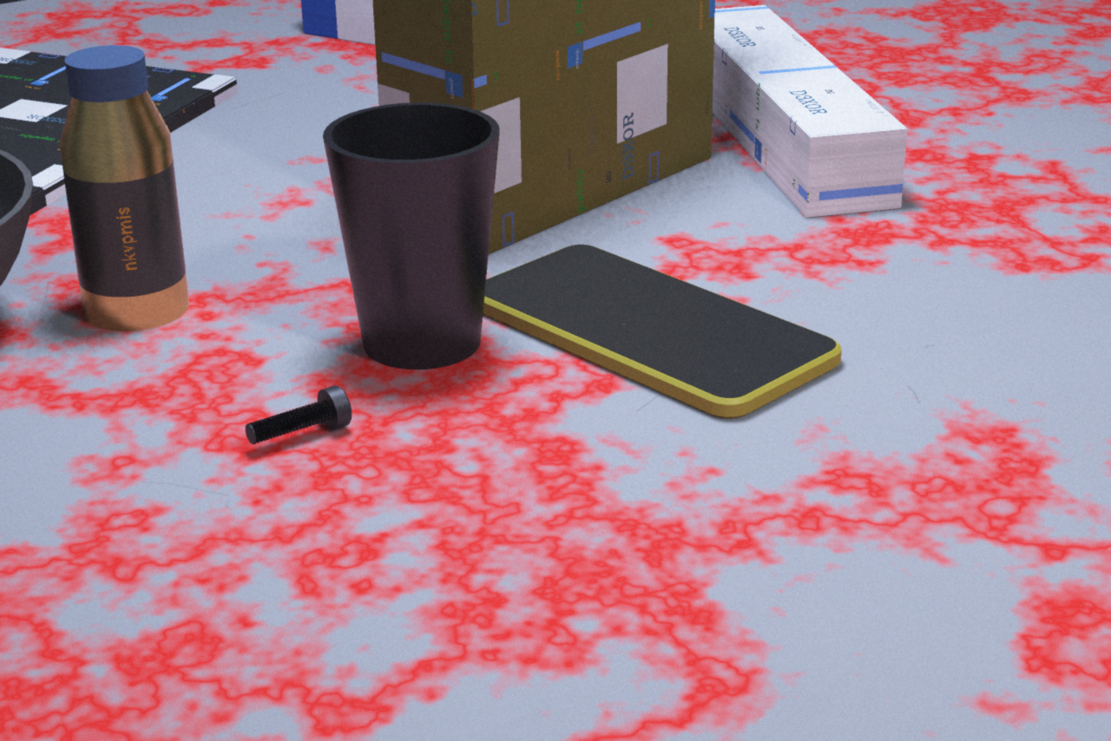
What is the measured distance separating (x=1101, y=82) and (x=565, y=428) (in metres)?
0.476

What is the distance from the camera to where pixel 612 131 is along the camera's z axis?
0.842 metres

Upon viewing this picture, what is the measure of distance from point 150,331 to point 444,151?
13.9 centimetres

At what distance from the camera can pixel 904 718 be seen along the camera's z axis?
0.516 metres

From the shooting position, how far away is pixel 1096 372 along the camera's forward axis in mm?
700

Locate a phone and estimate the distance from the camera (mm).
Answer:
(660,330), 718 mm

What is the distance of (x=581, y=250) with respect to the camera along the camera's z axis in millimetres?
788

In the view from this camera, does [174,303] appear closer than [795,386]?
No

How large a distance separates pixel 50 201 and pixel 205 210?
2.93 inches

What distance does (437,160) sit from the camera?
2.172ft

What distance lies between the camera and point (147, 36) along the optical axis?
109.7 centimetres

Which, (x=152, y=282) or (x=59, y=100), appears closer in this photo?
(x=152, y=282)

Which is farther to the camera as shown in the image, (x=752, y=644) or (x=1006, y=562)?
(x=1006, y=562)

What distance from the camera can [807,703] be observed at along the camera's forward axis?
52.3 centimetres

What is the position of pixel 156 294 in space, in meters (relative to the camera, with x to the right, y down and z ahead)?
(-0.159, -0.030, 0.739)

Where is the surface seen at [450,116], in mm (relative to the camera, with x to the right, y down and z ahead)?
(-40, -97, 714)

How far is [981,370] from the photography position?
27.64 inches

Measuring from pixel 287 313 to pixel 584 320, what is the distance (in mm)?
123

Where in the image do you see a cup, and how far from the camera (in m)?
(416, 226), 0.674 m
